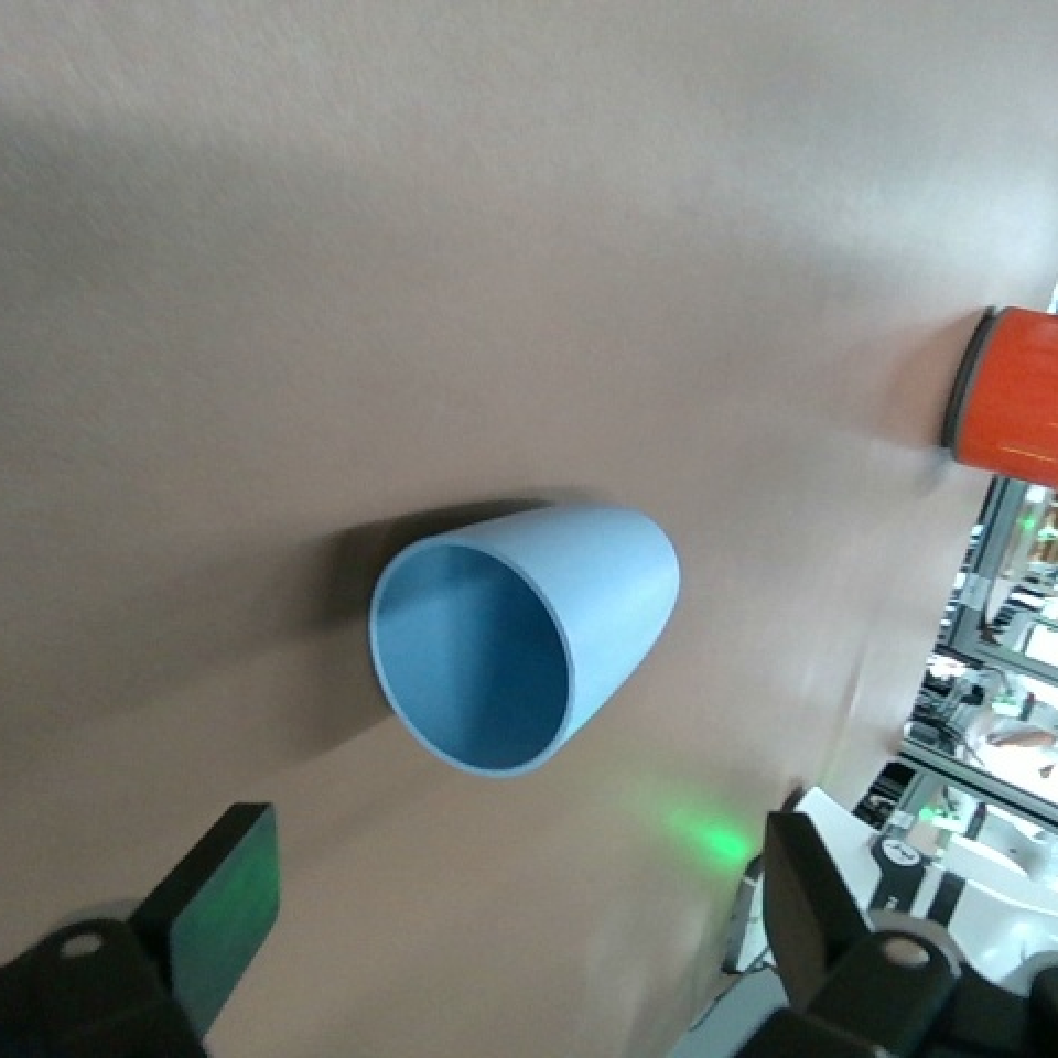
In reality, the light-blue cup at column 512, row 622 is 75 mm wide.
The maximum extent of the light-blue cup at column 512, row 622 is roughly 114 mm.
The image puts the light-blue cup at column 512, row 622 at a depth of 323 mm.
